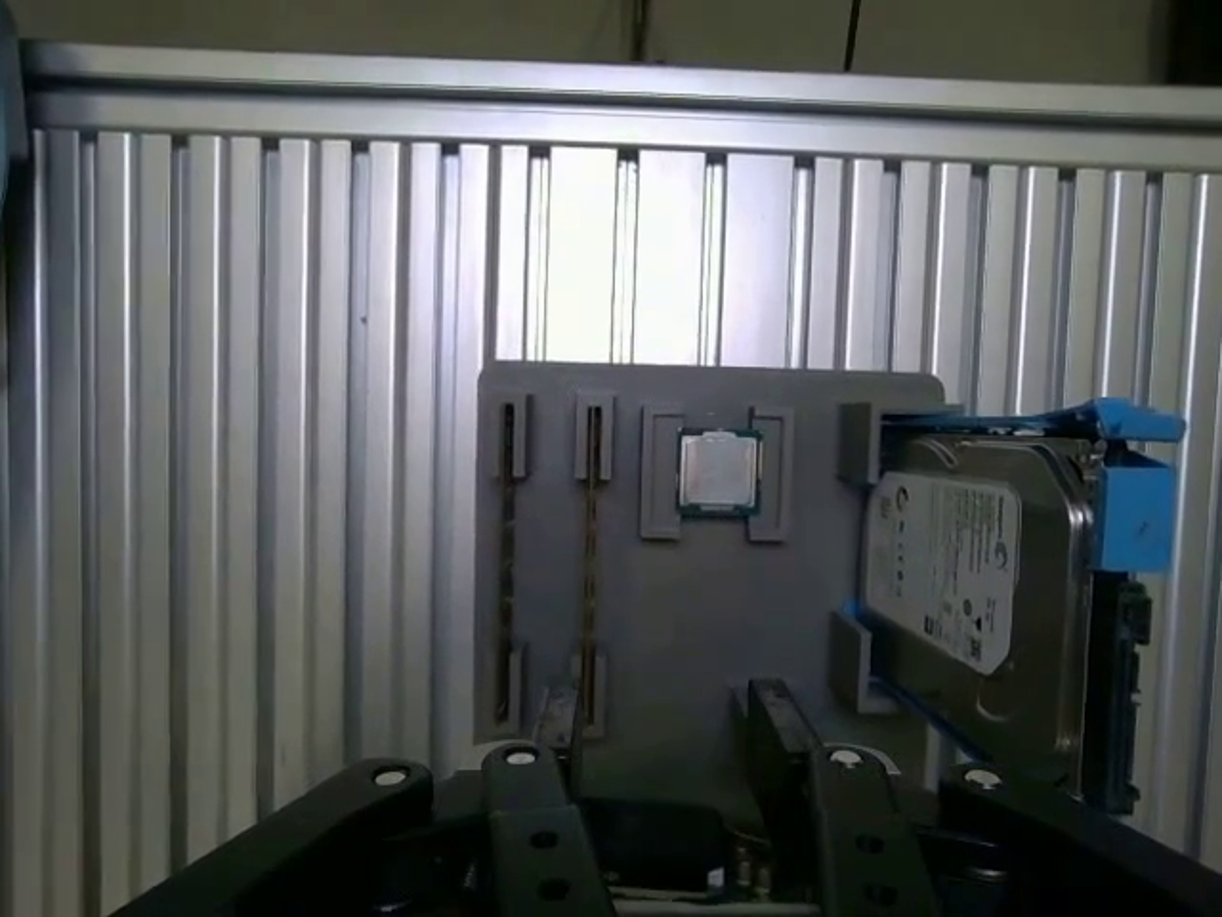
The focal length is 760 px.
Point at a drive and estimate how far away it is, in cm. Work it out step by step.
Pixel: (965, 572)
Endpoints: (969, 747), (983, 436)
Size in the image = √((983 − 969)² + (747 − 436)²) = 311 px
Actual size ≈ 9.9 cm
Depth = focal length × actual size / size in the image = 760 × 9.9 / 311 = 24.2 cm
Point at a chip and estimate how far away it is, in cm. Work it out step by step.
Pixel: (716, 470)
Endpoints: (716, 510), (721, 430)
Size in the image = √((721 − 716)² + (510 − 430)²) = 80 px
Actual size ≈ 3.4 cm
Depth = focal length × actual size / size in the image = 760 × 3.4 / 80 = 32.3 cm
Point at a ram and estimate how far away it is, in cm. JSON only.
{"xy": [590, 556], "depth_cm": 33.1}
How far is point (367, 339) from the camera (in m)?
0.335
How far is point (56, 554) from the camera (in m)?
0.339
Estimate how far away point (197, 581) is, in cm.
34.0
